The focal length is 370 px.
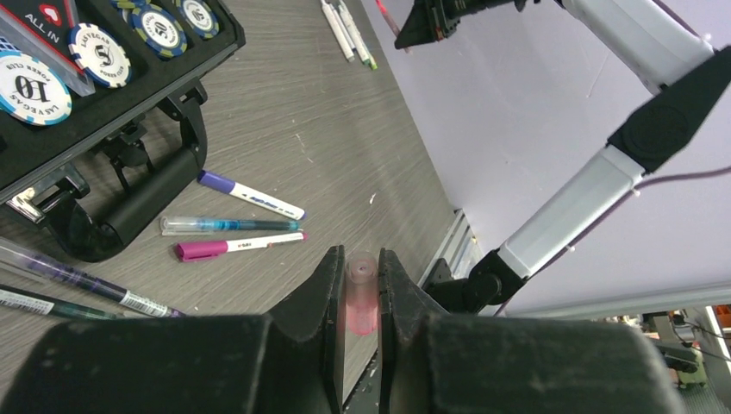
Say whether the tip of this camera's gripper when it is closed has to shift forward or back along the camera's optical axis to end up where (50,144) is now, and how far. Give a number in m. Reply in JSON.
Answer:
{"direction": "forward", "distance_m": 0.046}

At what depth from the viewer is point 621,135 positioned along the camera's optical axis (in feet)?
1.379

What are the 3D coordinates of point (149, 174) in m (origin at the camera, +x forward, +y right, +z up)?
(0.271, -0.158, 0.025)

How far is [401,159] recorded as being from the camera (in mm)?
668

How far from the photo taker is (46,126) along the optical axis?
200 mm

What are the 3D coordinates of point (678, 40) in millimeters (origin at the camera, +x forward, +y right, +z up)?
(398, 338, 183)

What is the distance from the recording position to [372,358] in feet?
1.451

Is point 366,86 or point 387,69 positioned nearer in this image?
point 366,86

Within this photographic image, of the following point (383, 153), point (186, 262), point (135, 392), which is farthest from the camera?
point (383, 153)

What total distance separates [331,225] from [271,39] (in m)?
0.244

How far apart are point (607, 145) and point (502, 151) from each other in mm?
325

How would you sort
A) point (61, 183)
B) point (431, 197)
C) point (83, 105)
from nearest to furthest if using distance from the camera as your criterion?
point (61, 183) → point (83, 105) → point (431, 197)

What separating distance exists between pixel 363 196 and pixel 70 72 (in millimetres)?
363

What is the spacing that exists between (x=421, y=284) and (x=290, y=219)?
28.2 centimetres

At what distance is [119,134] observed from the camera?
0.226 metres

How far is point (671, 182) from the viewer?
2.163 feet

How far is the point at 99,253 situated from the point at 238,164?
0.519 feet

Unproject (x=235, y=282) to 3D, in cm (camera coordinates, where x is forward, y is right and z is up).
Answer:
(32.2, -11.2, -6.3)

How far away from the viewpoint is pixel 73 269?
223 mm

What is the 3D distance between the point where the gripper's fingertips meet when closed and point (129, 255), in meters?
0.196

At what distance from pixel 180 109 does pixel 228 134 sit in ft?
0.296

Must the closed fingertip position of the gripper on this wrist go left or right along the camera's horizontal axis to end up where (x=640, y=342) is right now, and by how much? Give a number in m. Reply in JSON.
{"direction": "right", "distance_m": 0.027}

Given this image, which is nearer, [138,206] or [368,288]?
[368,288]

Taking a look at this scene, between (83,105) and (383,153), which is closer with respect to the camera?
(83,105)

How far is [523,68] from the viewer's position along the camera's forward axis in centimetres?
68.5

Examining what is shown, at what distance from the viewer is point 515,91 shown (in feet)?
2.313

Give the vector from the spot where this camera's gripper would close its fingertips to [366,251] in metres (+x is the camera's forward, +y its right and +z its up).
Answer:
(0.349, 0.004, -0.038)
